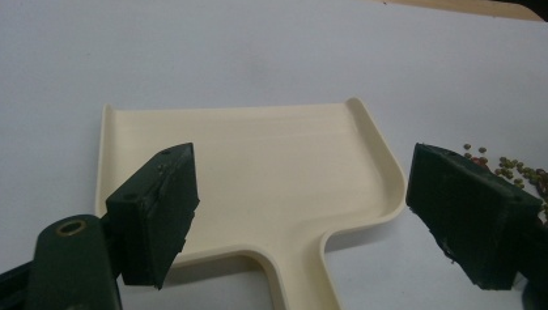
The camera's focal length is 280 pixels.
Out of pixel 92,72 and pixel 365,54, which one is the farther away?
Answer:
pixel 365,54
Less than 0.3 m between the lens and the cream dustpan seen at 258,161?
Answer:
yes
What depth would a depth sensor at the camera report for pixel 322,294?
Answer:
0.144 m
